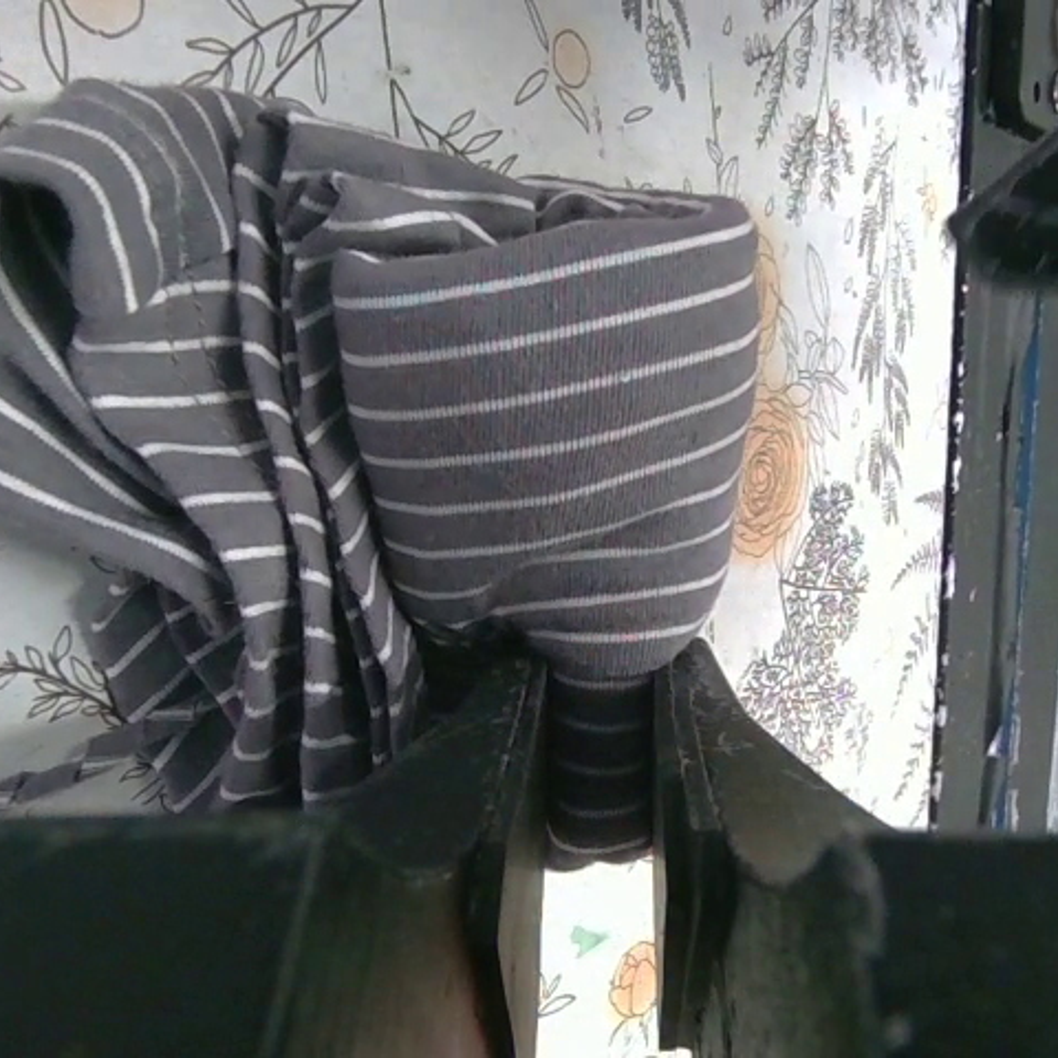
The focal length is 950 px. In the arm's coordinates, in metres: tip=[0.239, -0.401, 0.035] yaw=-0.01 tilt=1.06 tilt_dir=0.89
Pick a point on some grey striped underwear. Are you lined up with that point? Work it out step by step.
Grey striped underwear: pixel (364, 395)
Spot straight below the gripper: (508, 634)
Offset right in the picture ≈ -0.046 m
Offset up in the picture ≈ 0.040 m
Picture right, in the arm's axes = (cos(yaw), sin(yaw)) = (cos(-0.01), sin(-0.01)) = (1.000, -0.010)
Picture up, in the arm's axes = (-sin(yaw), cos(yaw)) = (0.010, 1.000)
Move = offset right × picture right + offset up × picture up = -0.046 × (1.000, -0.010) + 0.040 × (0.010, 1.000) = (-0.046, 0.040) m
Target = tip + move = (0.239, -0.401) + (-0.046, 0.040) = (0.193, -0.361) m
Length of the move = √((-0.046)² + 0.040²) = 0.061 m
Lined up (within 0.02 m)? 0.061 ≥ 0.02, so no
